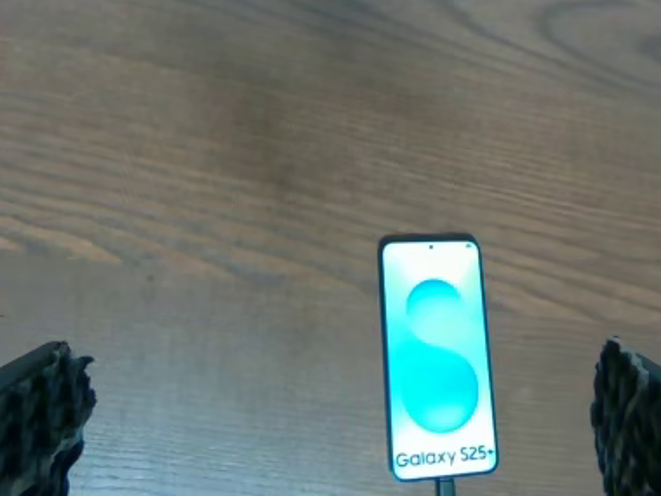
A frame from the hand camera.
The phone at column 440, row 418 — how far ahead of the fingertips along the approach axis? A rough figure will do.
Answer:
Approx. 200 millimetres
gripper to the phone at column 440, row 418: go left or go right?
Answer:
Right
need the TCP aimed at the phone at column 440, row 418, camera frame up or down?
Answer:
Down
